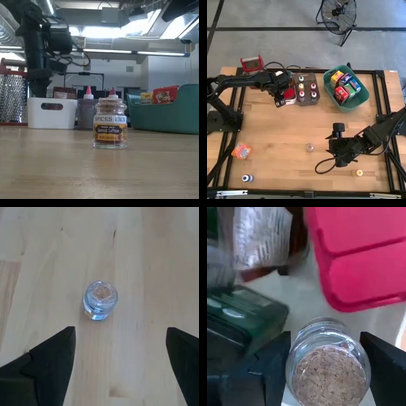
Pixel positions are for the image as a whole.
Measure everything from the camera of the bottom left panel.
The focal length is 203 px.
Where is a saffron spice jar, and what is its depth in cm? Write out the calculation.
Location: (100, 300)
Edge pixels: (84, 293), (113, 308)
Apparent span = sqrt((113 - 84)^2 + (308 - 293)^2) = 33 px
True span ≈ 3.9 cm
Depth = focal length * true span / apparent span = 203 * 3.9 / 33 = 24.0 cm
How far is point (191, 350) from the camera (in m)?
0.081
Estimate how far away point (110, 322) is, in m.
0.289
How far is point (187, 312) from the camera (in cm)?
32.0
